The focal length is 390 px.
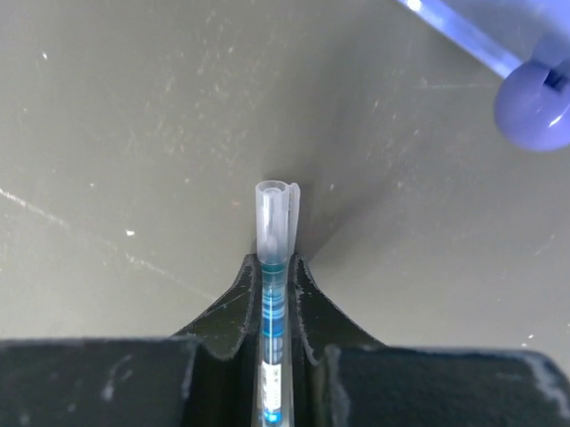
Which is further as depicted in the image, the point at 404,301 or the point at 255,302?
the point at 404,301

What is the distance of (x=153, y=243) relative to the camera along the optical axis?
15.3cm

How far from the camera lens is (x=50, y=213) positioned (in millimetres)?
150

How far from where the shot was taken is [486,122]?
120 mm

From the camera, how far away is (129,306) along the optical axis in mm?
171

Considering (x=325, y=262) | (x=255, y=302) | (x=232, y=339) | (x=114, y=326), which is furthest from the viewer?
(x=114, y=326)

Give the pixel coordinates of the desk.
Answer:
[119,118]

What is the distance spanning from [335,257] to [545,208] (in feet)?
0.25

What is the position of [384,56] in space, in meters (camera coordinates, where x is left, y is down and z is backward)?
(-0.029, -0.046, -0.113)

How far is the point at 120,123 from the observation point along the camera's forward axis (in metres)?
0.13

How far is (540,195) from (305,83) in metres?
0.09

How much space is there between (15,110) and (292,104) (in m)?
0.09

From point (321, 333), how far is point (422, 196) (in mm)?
75

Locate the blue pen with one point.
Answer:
[272,312]

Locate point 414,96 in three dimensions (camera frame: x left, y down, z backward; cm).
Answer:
(-4.0, -3.6, -11.8)

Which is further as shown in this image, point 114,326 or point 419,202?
point 114,326

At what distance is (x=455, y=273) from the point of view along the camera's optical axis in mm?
149

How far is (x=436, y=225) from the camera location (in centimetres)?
13.9

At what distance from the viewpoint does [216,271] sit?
0.16m
